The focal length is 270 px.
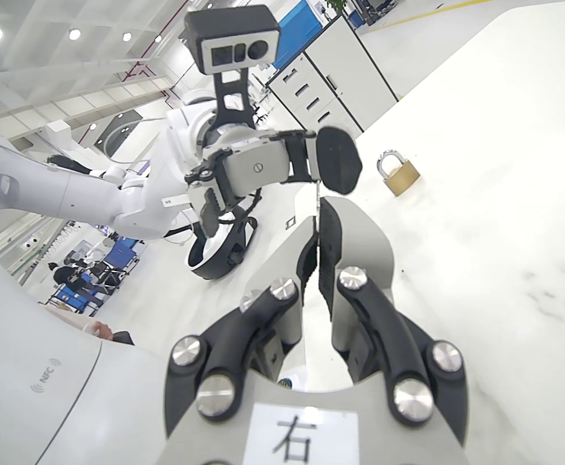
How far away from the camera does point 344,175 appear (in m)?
0.20

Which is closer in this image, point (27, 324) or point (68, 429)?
point (68, 429)

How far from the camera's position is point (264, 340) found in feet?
0.26

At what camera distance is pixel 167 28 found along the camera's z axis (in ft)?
16.60

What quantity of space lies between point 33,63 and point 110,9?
137.2 cm

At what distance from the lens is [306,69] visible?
148.6 centimetres

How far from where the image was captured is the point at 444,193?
28.6 centimetres

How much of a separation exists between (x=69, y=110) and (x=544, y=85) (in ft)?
19.64

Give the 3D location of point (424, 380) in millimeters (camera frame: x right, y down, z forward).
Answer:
(32, 33, 59)

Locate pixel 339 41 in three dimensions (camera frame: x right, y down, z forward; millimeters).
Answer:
(332, -1092, 1431)

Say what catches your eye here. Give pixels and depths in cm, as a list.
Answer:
- padlock [398,174]: 33.8 cm

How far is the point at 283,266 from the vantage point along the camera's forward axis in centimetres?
10.0

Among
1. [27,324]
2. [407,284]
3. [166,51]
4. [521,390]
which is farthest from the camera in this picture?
[166,51]

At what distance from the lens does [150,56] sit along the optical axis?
17.148ft

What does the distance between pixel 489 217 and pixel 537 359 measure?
12.5 cm

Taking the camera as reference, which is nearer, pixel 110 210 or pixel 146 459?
pixel 146 459

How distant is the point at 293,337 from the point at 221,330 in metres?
0.03

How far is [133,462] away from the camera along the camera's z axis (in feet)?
0.98
